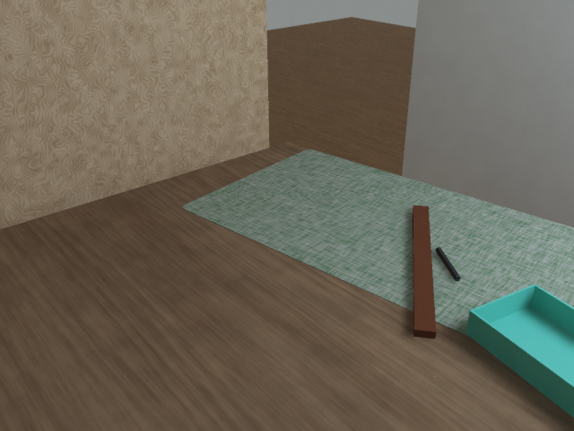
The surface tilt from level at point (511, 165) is 90°.
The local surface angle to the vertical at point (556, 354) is 90°.
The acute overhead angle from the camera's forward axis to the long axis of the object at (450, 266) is 6°.
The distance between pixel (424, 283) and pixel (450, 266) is 5cm.
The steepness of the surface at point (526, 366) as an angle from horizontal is 90°.
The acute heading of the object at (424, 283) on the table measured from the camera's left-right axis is 79°.
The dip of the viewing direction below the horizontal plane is 28°.
